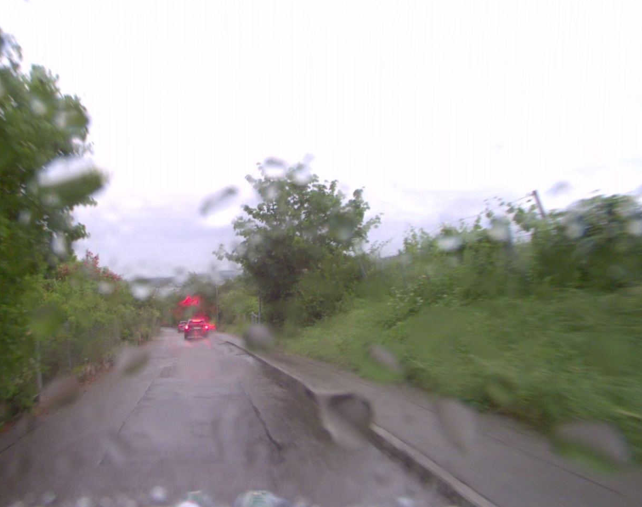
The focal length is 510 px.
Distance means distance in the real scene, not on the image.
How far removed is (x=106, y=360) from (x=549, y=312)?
11.0m

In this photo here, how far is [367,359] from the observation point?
36.5 feet

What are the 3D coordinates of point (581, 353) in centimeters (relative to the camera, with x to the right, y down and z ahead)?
(308, 125, 695)

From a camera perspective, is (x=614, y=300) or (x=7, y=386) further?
(x=614, y=300)

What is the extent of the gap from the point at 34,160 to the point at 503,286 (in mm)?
9351

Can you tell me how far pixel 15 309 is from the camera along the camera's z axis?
6.11 meters

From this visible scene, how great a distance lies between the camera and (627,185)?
8164 millimetres

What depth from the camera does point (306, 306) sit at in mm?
20601

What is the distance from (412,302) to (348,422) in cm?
770

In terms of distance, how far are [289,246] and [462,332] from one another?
626 inches

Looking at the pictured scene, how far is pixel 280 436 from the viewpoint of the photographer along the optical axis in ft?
20.4

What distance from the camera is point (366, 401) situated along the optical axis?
777 cm

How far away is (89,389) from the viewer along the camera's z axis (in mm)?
9571

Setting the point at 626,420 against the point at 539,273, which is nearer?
the point at 626,420

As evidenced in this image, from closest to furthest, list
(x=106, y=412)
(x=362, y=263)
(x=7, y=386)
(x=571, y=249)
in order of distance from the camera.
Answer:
(x=7, y=386), (x=106, y=412), (x=571, y=249), (x=362, y=263)

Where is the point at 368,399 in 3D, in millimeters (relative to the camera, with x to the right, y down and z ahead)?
(675, 2208, 7962)

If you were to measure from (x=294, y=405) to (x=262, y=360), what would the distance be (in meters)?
8.28

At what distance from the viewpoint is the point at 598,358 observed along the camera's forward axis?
648 cm

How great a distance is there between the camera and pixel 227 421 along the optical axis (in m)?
6.93

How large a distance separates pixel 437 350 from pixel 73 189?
6.50m

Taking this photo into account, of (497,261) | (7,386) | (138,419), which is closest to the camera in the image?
(7,386)

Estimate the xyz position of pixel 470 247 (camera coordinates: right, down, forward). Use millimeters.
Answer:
(3084, -73, 12105)

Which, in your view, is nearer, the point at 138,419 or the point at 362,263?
the point at 138,419
